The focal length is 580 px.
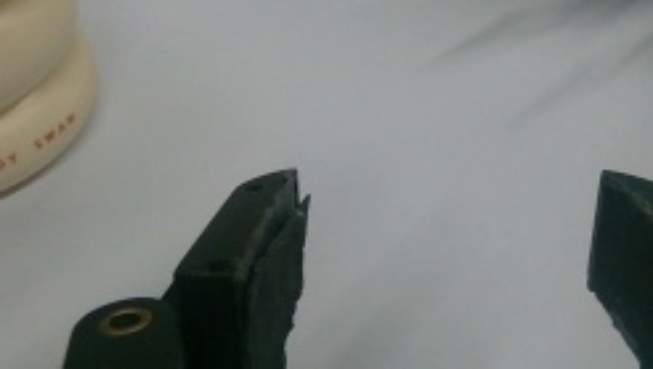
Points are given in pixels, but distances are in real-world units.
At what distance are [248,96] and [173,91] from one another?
3.0 cm

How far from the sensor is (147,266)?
0.202 metres

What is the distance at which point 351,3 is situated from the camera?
30.4 centimetres

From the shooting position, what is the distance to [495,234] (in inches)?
8.86

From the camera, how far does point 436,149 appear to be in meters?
0.248

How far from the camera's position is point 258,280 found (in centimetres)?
7.6

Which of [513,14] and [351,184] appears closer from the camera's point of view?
[351,184]

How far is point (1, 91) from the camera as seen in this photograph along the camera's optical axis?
17.8cm

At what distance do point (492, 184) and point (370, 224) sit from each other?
0.059m

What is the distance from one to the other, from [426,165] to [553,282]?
0.070 m

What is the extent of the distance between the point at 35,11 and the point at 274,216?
0.130 m

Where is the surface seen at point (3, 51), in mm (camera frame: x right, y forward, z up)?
(-90, 173, 37)

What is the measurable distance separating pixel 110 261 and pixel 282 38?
0.134 metres

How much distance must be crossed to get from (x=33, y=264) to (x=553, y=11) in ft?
0.951

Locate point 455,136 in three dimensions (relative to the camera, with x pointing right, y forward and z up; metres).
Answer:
(0.058, 0.255, 0.022)

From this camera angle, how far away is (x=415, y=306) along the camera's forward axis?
0.202 m

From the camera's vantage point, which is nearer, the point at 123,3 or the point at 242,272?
the point at 242,272

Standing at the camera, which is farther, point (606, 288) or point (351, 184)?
point (351, 184)

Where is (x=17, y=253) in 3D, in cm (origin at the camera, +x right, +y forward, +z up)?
(-9.9, 20.0, -2.2)

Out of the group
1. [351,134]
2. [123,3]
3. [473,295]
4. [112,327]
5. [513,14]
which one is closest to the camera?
[112,327]

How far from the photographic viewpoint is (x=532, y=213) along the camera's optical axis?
0.766 feet

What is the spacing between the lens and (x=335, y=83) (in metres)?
0.266

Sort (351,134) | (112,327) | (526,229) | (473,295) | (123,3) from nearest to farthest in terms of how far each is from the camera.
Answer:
(112,327) < (473,295) < (526,229) < (351,134) < (123,3)
